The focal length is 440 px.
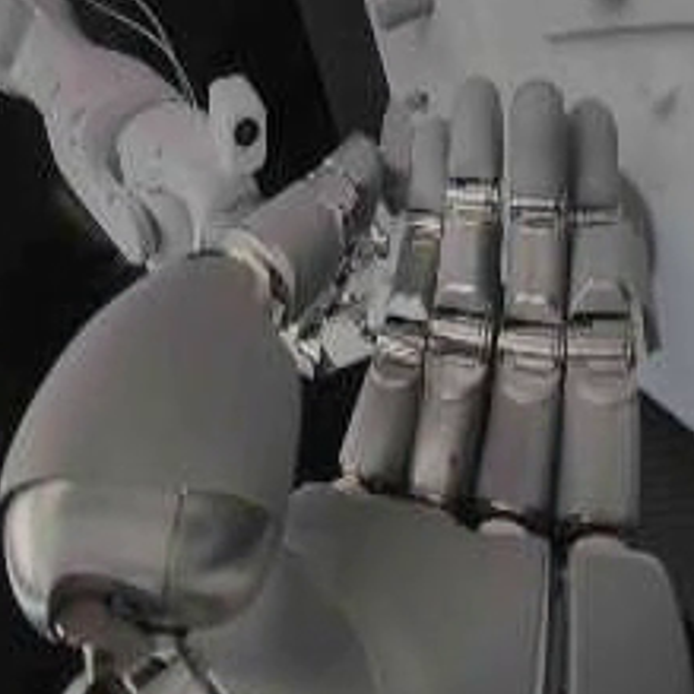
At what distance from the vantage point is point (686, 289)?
161 millimetres

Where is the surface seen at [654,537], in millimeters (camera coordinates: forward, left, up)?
(252, -212, -115)

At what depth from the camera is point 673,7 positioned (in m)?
0.103

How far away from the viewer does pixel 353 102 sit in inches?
21.64

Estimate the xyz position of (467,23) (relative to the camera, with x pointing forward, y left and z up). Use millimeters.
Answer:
(224, -77, 155)

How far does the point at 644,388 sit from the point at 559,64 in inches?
5.99

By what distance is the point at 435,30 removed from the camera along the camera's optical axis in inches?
9.91

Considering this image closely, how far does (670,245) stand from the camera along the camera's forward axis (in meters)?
0.160

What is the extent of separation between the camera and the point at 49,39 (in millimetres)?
312

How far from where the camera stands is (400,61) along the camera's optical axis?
320mm

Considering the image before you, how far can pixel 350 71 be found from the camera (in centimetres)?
50.9

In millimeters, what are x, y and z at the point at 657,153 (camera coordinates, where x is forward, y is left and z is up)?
(146, -133, 59)

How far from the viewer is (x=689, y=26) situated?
10.6cm
